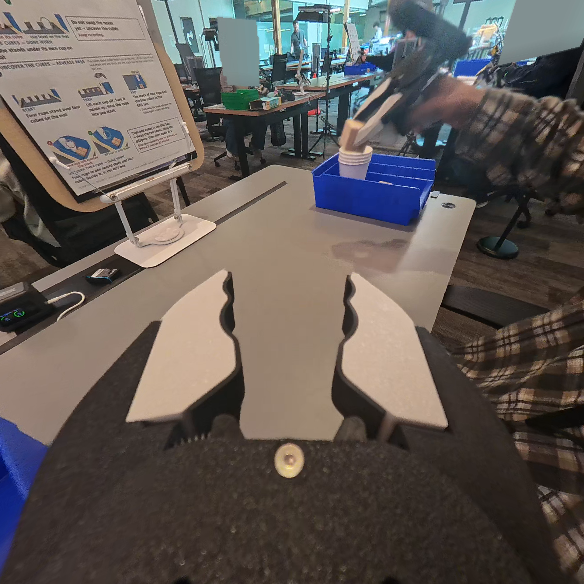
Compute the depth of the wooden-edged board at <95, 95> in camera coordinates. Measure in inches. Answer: 16.7 inches
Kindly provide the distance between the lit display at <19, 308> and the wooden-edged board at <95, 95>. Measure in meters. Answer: 0.398 meters
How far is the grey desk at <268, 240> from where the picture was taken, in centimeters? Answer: 61.9 centimeters
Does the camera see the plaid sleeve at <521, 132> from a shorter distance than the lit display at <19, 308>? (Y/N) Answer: Y
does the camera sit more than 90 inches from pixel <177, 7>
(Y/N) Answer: Y
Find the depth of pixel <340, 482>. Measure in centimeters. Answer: 4.6 centimeters
